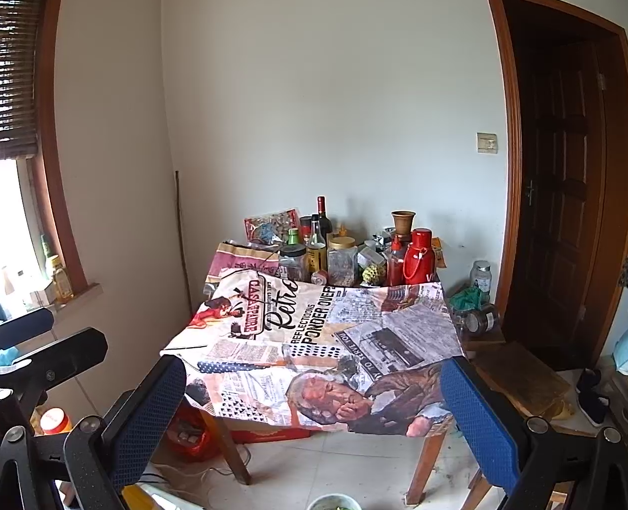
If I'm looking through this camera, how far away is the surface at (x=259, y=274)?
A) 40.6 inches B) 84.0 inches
A) 40.6 inches
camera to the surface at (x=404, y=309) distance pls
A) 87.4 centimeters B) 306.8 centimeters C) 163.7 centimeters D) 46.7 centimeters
A) 87.4 centimeters
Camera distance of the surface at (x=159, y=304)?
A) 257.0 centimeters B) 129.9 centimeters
B) 129.9 centimeters
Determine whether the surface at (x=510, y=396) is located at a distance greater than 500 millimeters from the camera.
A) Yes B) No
A) Yes
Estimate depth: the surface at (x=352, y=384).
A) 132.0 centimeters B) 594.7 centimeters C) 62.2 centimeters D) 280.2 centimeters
C) 62.2 centimeters
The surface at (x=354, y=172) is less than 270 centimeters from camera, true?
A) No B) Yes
B) Yes
